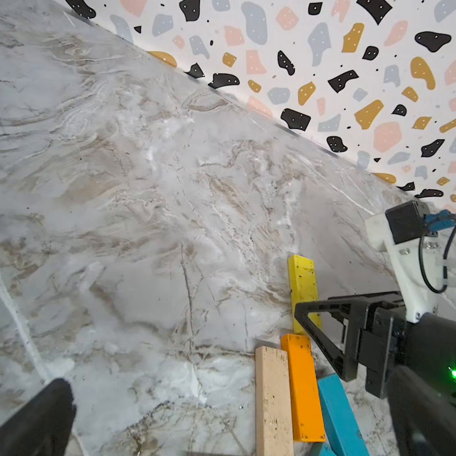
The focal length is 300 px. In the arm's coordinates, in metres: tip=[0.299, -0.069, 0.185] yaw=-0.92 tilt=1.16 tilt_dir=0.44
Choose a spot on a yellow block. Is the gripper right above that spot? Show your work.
Yellow block: pixel (300, 266)
Where the gripper would land: (116, 432)
Error right in the picture ~ 0.182 m
Error up in the picture ~ 0.160 m
Picture right, in the arm's axes = (cos(yaw), sin(yaw)) = (cos(-0.92), sin(-0.92)) = (0.606, -0.796)
Picture up, in the arm's axes = (-sin(yaw), cos(yaw)) = (0.796, 0.606)
Move = error right * picture right + error up * picture up = 0.182 * (0.606, -0.796) + 0.160 * (0.796, 0.606) = (0.238, -0.048) m
Target = tip + move = (0.299, -0.069) + (0.238, -0.048) = (0.537, -0.117) m
Length of the move = sqrt(0.238**2 + (-0.048)**2) = 0.243 m
Lined up (within 0.02 m)? 0.243 >= 0.02, so no
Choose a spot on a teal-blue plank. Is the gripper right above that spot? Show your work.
Teal-blue plank: pixel (342, 428)
Where the gripper would land: (116, 432)
Error right in the picture ~ 0.201 m
Error up in the picture ~ 0.007 m
Picture right, in the arm's axes = (cos(yaw), sin(yaw)) = (cos(-0.92), sin(-0.92)) = (0.606, -0.796)
Picture up, in the arm's axes = (-sin(yaw), cos(yaw)) = (0.796, 0.606)
Move = error right * picture right + error up * picture up = 0.201 * (0.606, -0.796) + 0.007 * (0.796, 0.606) = (0.127, -0.156) m
Target = tip + move = (0.299, -0.069) + (0.127, -0.156) = (0.426, -0.225) m
Length of the move = sqrt(0.127**2 + (-0.156)**2) = 0.201 m
Lined up (within 0.02 m)? 0.201 >= 0.02, so no
